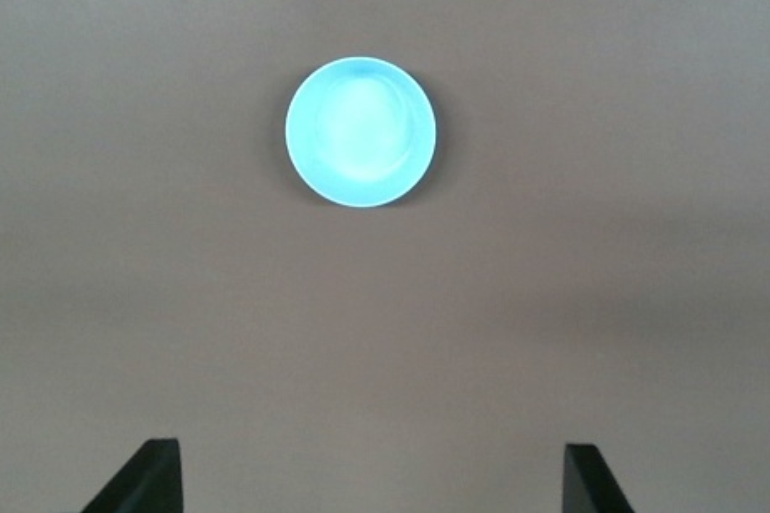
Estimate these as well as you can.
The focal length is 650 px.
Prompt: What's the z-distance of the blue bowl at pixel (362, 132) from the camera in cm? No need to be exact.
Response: 56 cm

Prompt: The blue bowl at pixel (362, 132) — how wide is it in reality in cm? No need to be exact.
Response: 12 cm

